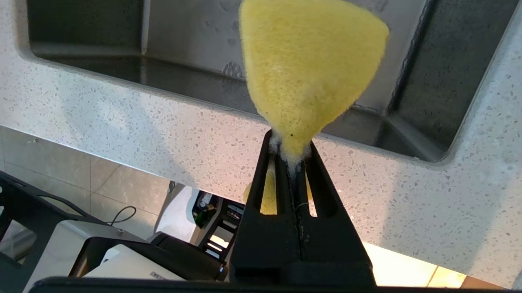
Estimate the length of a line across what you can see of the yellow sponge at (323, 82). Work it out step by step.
Real size ≈ 4.6 cm
Edge pixels: (247, 82), (369, 82)
Size in pixels = 369 - 247 = 122 px
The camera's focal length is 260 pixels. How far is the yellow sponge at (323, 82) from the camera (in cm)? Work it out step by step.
Distance = focal length · real size / size in pixels = 260 · 4.6 / 122 = 9.8 cm
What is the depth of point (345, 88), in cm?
9.7
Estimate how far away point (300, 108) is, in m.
0.098
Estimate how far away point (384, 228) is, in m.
0.279
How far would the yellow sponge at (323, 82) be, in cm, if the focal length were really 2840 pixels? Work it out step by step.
Distance = focal length · real size / size in pixels = 2840 · 4.6 / 122 = 107.1 cm
